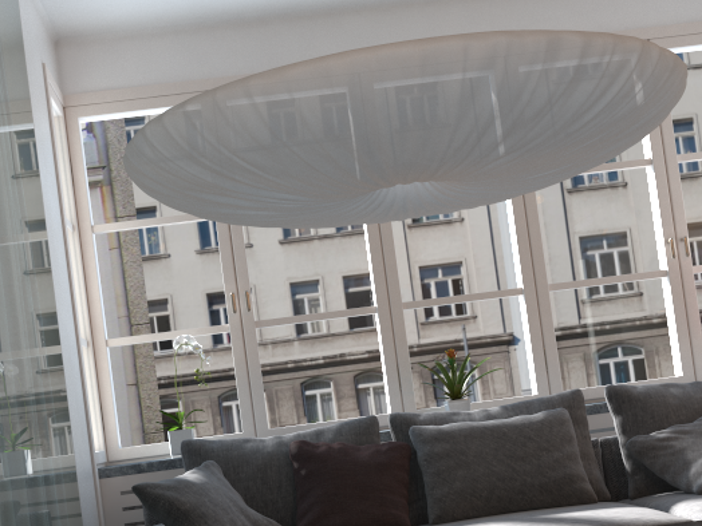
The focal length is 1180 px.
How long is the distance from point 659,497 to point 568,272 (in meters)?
51.6

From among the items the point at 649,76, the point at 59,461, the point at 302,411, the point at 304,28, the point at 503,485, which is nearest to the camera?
the point at 649,76

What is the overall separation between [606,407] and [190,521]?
1993 mm

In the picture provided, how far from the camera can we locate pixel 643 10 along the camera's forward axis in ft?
19.1

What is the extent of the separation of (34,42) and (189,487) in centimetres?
194

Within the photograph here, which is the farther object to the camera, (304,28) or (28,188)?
(304,28)

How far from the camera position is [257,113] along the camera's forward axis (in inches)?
102

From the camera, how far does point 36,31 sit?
5.00 m

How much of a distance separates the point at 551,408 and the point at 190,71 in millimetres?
2269

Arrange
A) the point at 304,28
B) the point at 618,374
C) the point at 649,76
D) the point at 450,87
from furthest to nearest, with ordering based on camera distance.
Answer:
1. the point at 618,374
2. the point at 304,28
3. the point at 649,76
4. the point at 450,87

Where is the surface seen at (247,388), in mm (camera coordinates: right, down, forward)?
(-477, 577, 5397)

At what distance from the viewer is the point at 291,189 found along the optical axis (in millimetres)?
2895

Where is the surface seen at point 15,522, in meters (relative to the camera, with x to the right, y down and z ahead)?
(-0.91, 0.70, 3.13)

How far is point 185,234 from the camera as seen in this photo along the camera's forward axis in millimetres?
62935

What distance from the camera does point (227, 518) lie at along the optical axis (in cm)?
429

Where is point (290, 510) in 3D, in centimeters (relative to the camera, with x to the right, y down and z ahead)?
(-24, 98, 460)

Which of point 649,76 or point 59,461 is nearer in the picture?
point 649,76

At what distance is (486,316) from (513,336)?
5.44 ft

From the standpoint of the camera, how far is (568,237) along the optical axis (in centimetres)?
5563

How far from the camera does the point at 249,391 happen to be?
5409mm

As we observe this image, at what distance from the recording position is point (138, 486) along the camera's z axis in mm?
4274

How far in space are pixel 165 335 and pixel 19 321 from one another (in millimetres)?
1800

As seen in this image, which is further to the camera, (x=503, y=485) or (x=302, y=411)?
(x=302, y=411)
